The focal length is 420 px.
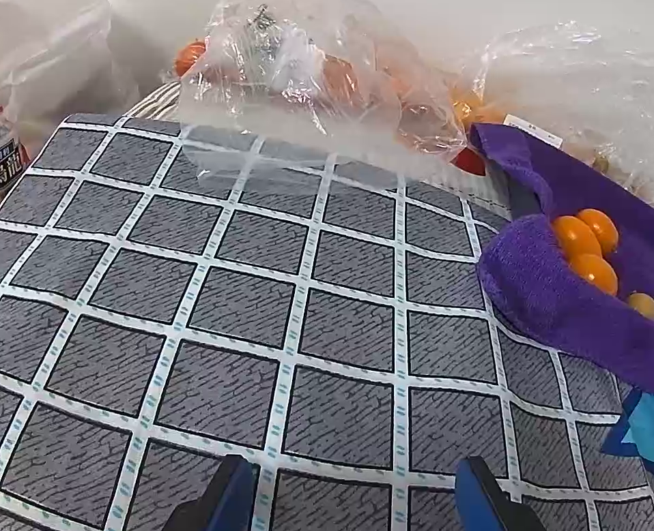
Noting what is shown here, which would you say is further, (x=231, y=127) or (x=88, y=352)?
(x=231, y=127)

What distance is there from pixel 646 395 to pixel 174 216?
264mm

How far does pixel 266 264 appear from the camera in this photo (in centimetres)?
17.9

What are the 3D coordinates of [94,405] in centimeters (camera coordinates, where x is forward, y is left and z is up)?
(11.4, 7.5, -4.1)

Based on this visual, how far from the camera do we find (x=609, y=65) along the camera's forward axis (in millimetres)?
325

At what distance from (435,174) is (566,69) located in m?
0.22

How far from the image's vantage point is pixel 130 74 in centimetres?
40.2

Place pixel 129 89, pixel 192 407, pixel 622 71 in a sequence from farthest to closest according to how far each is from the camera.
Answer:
pixel 129 89, pixel 622 71, pixel 192 407

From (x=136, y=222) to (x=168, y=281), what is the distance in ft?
0.14

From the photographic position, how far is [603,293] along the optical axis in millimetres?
166

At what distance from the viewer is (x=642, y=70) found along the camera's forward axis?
0.30m

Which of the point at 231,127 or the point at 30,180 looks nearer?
the point at 30,180

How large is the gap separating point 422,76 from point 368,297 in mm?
221

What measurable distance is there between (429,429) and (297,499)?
0.05m

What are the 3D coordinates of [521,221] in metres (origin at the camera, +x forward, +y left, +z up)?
(0.194, -0.096, 0.026)

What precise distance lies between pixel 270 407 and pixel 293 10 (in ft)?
0.96

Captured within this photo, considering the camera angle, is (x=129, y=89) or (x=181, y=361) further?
(x=129, y=89)

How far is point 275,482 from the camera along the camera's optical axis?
11.2cm

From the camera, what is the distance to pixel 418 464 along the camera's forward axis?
0.12m

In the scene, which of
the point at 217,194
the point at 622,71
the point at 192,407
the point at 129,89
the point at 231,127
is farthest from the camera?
the point at 129,89

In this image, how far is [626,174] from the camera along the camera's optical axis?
1.150 feet

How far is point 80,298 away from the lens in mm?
144

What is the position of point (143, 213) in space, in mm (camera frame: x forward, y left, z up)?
(185, 86, 28)
